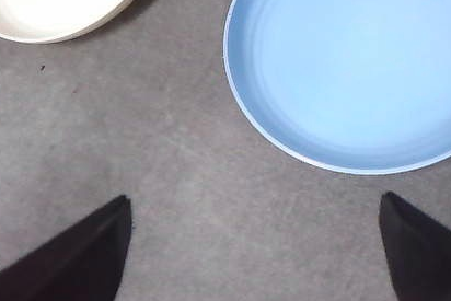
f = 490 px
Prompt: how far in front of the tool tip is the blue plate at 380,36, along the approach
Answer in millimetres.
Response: 232 millimetres from the fingertips.

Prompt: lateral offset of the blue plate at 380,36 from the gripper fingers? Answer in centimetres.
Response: 8.7 centimetres to the right or so.

